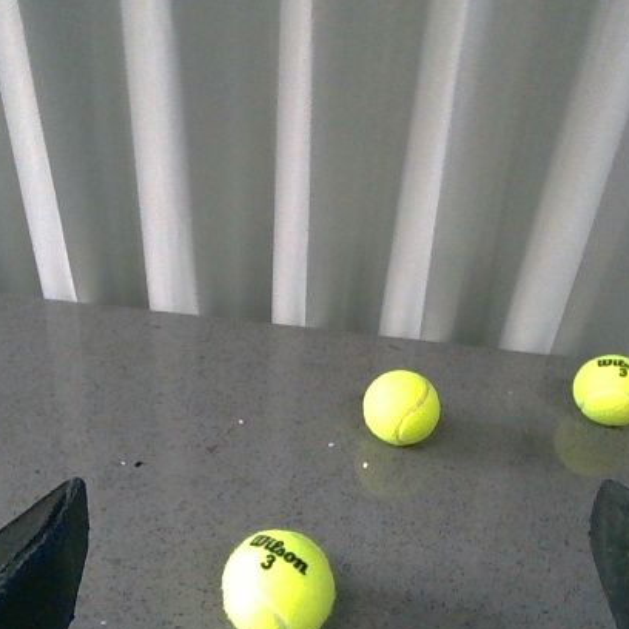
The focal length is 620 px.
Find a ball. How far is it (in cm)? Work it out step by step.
Position in the image: (276, 581)
Edge pixels: (222, 588), (335, 588)
Size in the image = 335 - 222 = 113 px
Actual size ~ 6.7 cm
Distance = focal length * actual size / size in the image = 620 * 6.7 / 113 = 36.8 cm
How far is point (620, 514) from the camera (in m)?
0.092
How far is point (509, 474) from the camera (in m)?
0.530
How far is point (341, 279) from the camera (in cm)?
71.7
